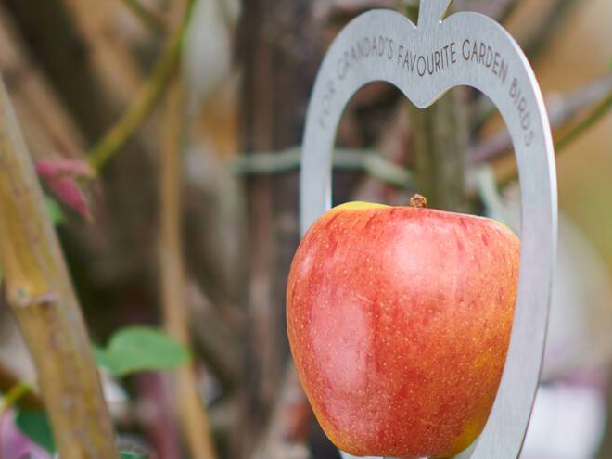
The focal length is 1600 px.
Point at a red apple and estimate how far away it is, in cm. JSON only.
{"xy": [401, 325], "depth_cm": 40.3}
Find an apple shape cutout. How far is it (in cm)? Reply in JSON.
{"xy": [528, 127], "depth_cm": 38.0}
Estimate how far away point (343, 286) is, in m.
0.41
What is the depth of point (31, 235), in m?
0.45
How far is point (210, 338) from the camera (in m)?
0.76
